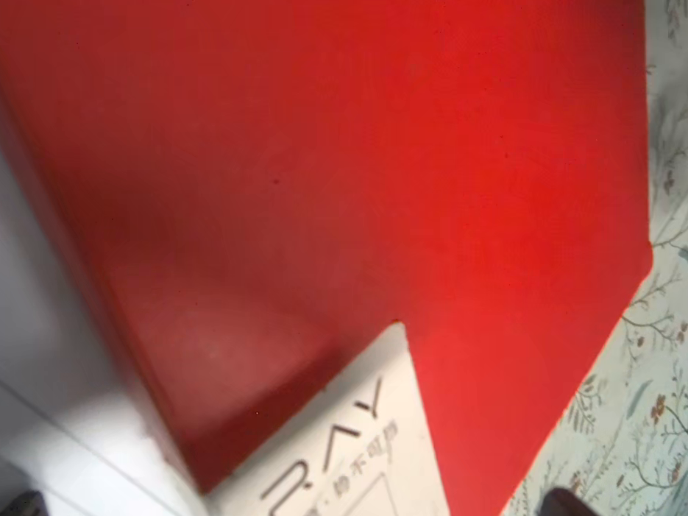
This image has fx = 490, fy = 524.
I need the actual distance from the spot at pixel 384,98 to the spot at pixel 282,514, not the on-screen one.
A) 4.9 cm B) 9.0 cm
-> B) 9.0 cm
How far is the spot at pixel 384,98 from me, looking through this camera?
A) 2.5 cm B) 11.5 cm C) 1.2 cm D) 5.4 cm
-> B) 11.5 cm
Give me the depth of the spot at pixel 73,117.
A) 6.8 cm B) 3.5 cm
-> A) 6.8 cm
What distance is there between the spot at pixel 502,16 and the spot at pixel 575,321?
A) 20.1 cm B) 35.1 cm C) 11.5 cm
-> C) 11.5 cm
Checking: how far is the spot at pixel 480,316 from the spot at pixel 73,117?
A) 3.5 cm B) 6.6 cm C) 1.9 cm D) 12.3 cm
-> D) 12.3 cm
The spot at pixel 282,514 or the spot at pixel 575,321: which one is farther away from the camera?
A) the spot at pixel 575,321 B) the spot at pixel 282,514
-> A) the spot at pixel 575,321
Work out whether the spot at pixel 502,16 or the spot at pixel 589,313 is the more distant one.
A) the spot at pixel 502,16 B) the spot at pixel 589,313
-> B) the spot at pixel 589,313
